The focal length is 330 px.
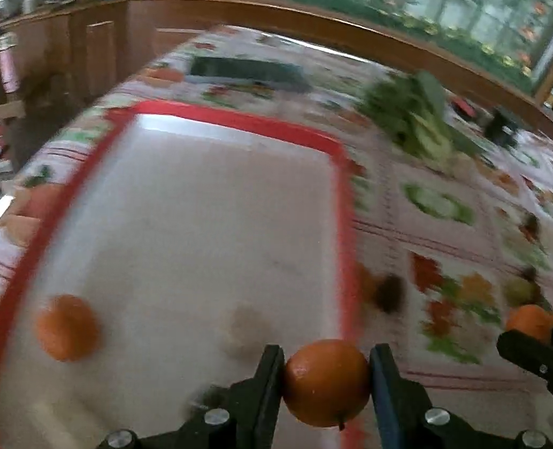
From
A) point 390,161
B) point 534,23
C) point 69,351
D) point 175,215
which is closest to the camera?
point 69,351

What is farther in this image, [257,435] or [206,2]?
[206,2]

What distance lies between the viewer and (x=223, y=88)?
1.260 ft

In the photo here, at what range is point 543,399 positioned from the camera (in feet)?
0.554

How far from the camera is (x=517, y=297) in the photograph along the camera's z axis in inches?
9.13

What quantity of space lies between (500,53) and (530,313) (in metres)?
1.419

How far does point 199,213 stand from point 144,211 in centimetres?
4.2

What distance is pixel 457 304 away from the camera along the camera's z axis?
0.725 feet

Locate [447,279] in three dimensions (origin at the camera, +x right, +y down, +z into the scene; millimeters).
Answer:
(138, 42, 238)

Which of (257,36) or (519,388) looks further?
(257,36)

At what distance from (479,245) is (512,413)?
0.165 meters

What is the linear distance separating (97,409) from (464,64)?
1.446m

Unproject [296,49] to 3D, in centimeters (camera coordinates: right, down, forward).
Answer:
(2.5, -31.0, 52.4)

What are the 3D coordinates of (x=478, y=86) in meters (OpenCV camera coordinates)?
(0.793, -0.602, 1.080)

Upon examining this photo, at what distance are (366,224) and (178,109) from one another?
7.91 inches

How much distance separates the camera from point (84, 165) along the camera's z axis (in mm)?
218

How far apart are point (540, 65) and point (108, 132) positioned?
161.7 centimetres

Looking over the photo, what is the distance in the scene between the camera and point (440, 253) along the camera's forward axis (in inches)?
10.06

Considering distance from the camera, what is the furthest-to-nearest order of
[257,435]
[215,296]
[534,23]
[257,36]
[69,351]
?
[534,23] > [257,36] > [215,296] > [69,351] > [257,435]

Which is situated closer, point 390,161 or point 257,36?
point 390,161

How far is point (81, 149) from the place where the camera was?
0.259 meters

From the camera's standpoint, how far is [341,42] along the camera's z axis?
1.076 meters

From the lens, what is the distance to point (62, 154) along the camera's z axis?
0.251 metres
